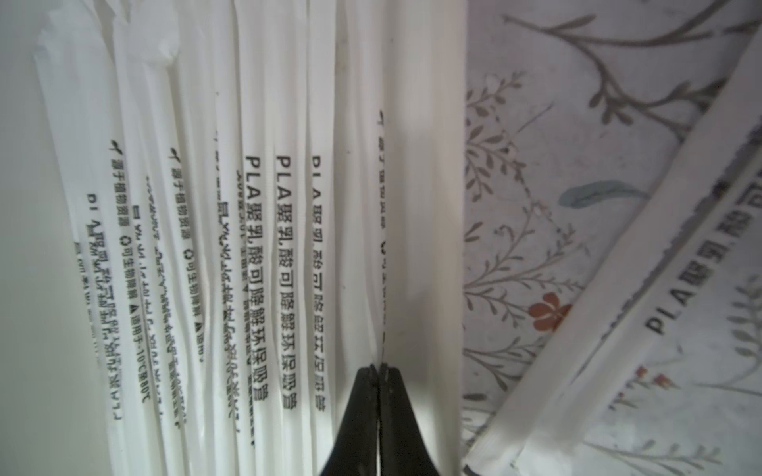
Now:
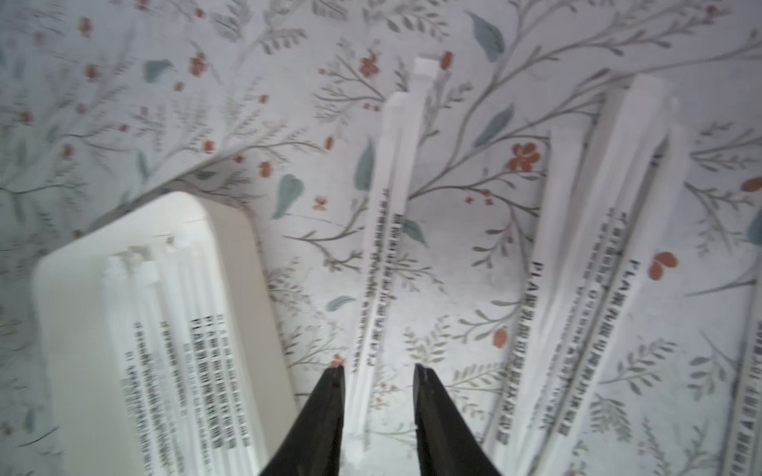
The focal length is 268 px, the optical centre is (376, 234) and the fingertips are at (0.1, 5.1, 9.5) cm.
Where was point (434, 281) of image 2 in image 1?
out of view
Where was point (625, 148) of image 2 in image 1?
out of view
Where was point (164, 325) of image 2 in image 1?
[175, 157]
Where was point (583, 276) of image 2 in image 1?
out of view
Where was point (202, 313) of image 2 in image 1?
[268, 146]
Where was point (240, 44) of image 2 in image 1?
out of view
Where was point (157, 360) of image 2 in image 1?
[151, 222]
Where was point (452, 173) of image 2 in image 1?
out of view
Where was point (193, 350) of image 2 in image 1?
[238, 219]
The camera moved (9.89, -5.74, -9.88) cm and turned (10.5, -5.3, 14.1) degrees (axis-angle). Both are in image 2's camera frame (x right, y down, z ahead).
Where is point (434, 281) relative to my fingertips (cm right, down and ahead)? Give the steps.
In image 1: out of view, so can't triangulate
Depth by eye ≈ 16.0 cm
Right of the camera ≈ 3.5 cm
Down from the camera ≈ 2.6 cm
From the fingertips = (right, down, depth) − fingertips = (3.5, 2.6, 16.0) − (0.1, 5.1, 9.5) = (3.4, -2.5, 6.5) cm
Between the fingers? no
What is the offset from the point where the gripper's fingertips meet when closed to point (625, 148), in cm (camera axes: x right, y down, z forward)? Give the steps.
In image 1: out of view, so can't triangulate
Depth by eye ≈ 13.1 cm
Right of the camera ≈ 12.2 cm
Down from the camera ≈ -3.9 cm
From the fingertips = (right, down, depth) − fingertips = (12.2, -3.9, 13.1) − (0.1, 5.1, 9.5) = (12.1, -9.0, 3.6) cm
Between the fingers? no
